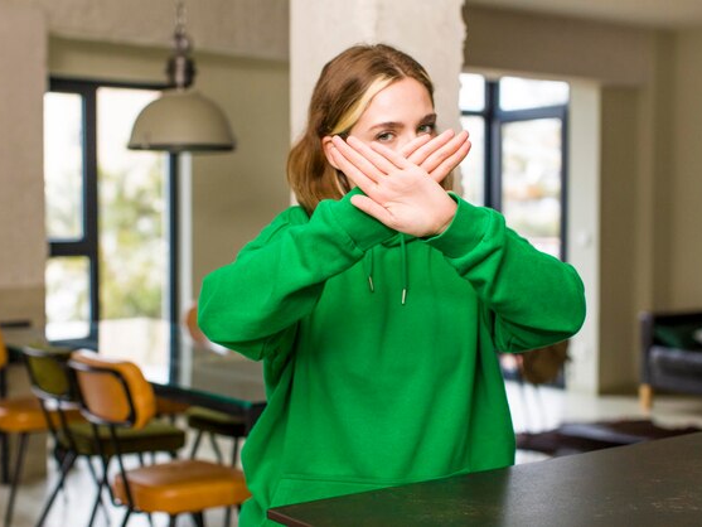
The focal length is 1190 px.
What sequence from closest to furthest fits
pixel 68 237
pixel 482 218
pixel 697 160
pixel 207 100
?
pixel 482 218, pixel 207 100, pixel 68 237, pixel 697 160

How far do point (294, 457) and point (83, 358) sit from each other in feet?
6.17

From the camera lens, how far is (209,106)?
5.05 meters

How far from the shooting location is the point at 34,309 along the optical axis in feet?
18.9

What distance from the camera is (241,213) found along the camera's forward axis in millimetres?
7789

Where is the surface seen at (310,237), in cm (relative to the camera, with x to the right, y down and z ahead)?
(-5, -3, 155)

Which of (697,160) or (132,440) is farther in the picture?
(697,160)

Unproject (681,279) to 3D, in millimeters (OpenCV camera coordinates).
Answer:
(2497, 119, 8975)

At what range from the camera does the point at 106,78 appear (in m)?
7.24

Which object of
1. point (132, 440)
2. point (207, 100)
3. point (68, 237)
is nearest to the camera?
point (132, 440)

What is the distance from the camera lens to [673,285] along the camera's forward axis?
905 centimetres

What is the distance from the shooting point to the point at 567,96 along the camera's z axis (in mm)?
8937

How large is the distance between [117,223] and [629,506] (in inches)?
252

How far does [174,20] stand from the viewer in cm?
643

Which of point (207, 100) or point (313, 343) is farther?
point (207, 100)

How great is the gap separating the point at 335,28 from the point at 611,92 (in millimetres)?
6416

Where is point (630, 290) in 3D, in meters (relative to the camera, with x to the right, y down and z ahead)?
(2.10, 0.20, 8.89)

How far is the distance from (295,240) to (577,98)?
24.6 feet

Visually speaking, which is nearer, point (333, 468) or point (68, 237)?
point (333, 468)

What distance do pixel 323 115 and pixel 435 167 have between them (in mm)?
248

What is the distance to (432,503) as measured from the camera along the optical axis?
1420 mm

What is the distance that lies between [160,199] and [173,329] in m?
2.63

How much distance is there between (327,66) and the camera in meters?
1.79
